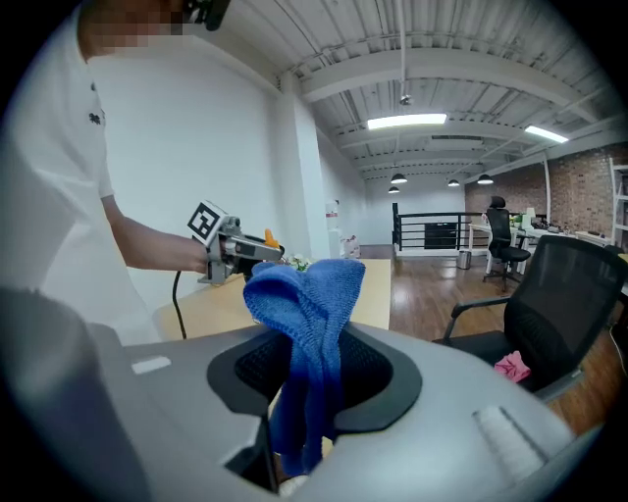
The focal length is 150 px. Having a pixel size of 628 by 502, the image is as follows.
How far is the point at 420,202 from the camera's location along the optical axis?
16.141 ft

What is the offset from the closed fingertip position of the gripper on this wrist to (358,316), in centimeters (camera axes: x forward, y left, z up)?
(33.9, -14.5, -16.7)

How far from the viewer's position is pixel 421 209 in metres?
4.964

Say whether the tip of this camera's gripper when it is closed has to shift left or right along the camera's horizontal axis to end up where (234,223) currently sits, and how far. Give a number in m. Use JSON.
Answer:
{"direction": "left", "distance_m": 0.160}

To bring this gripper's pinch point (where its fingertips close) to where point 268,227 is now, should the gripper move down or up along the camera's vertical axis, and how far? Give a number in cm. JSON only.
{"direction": "up", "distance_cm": 24.5}

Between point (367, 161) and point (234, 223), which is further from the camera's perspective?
point (367, 161)

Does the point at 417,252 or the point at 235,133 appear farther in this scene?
the point at 417,252

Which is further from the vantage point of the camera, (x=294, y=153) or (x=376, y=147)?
(x=376, y=147)

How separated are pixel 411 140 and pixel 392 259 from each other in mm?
3261

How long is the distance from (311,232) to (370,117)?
271.5 centimetres

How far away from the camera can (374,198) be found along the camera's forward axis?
5537 mm

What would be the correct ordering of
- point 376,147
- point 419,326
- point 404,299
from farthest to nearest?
point 376,147 → point 404,299 → point 419,326

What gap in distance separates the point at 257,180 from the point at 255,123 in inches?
23.68

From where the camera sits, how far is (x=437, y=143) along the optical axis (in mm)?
2486

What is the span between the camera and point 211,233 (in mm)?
218

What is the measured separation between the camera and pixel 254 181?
3.868 feet

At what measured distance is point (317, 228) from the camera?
1672 millimetres

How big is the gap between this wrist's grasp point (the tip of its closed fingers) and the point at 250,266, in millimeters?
250

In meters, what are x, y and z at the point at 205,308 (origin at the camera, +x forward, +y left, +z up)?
(0.538, 0.485, -0.265)

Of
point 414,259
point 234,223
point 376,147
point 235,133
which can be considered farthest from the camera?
point 376,147

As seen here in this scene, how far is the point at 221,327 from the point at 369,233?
19.997 feet

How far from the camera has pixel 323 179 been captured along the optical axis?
8.393 ft

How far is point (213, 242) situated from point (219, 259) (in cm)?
3.1

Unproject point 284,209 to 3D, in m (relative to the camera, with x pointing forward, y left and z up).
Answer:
(1.518, 0.336, 0.413)

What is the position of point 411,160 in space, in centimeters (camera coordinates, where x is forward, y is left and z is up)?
(383.2, -305.2, 281.2)

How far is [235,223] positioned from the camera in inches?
11.10

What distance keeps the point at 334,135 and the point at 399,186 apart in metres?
3.621
